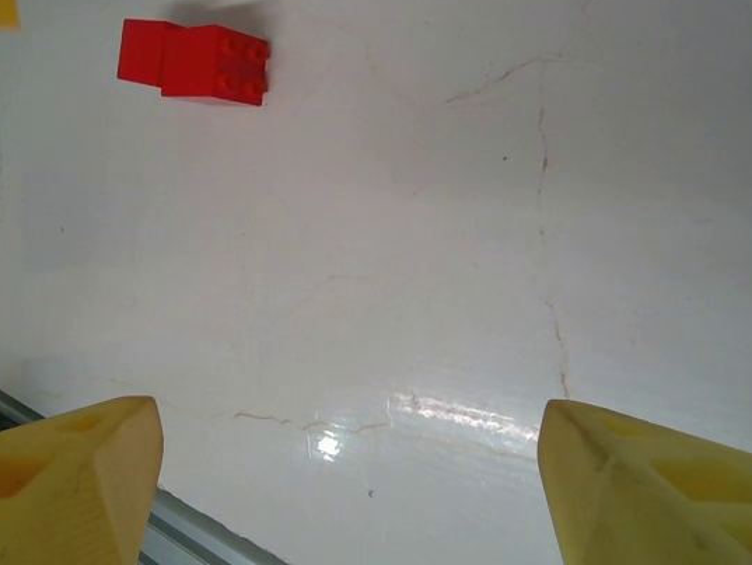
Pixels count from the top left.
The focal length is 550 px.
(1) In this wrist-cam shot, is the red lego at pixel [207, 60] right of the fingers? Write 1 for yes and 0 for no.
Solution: 0
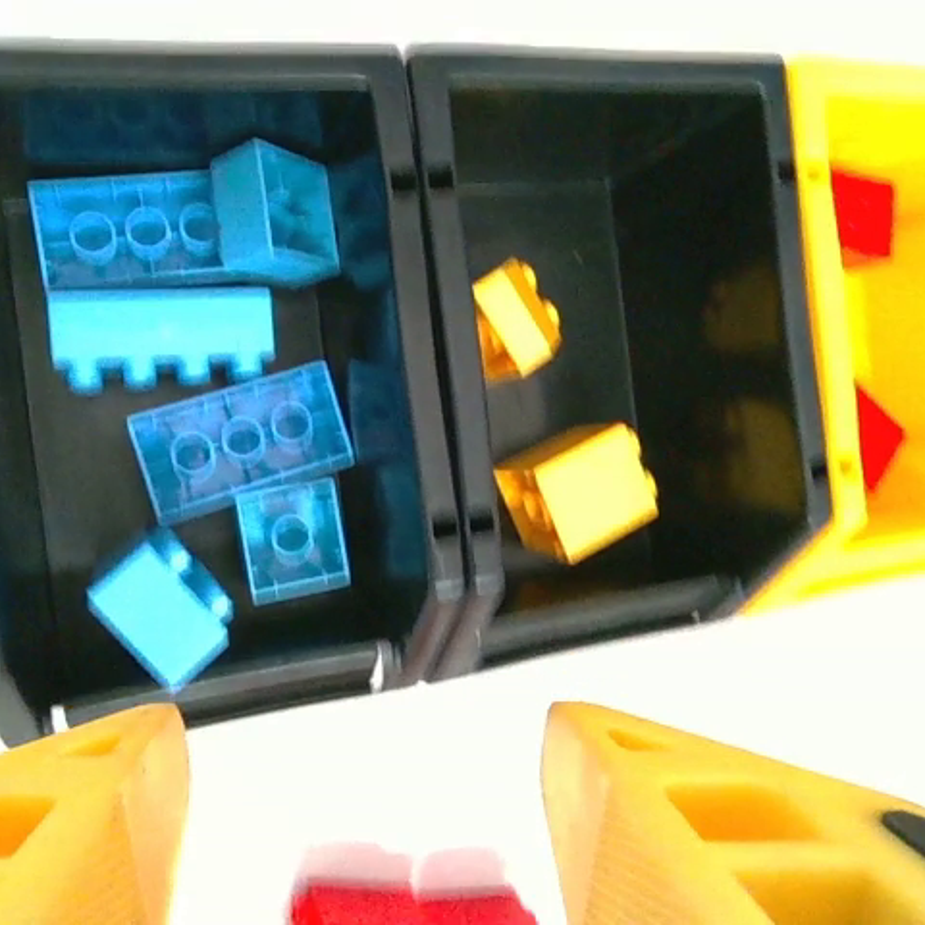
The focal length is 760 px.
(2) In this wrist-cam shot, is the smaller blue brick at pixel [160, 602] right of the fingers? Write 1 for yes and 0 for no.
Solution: 0
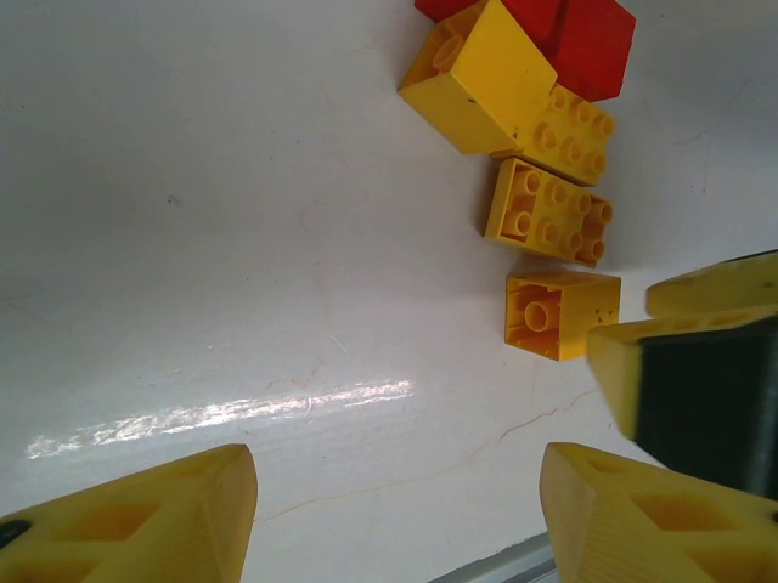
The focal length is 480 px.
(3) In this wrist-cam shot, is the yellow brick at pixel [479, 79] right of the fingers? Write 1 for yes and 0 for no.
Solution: 1
